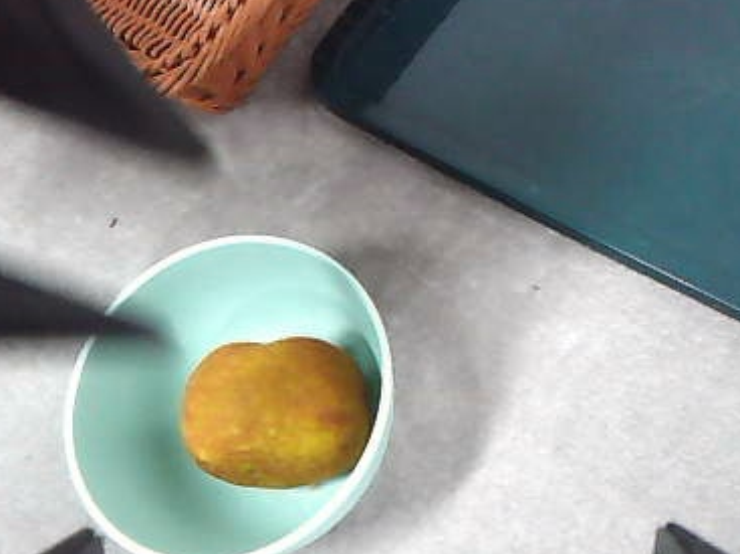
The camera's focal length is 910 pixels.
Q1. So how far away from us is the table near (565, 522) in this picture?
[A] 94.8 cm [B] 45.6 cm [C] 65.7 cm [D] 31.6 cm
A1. [D] 31.6 cm

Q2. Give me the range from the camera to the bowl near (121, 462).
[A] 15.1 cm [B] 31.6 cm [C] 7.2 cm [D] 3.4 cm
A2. [B] 31.6 cm

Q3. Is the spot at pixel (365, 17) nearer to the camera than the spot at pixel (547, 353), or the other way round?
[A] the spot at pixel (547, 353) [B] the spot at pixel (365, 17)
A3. [A] the spot at pixel (547, 353)

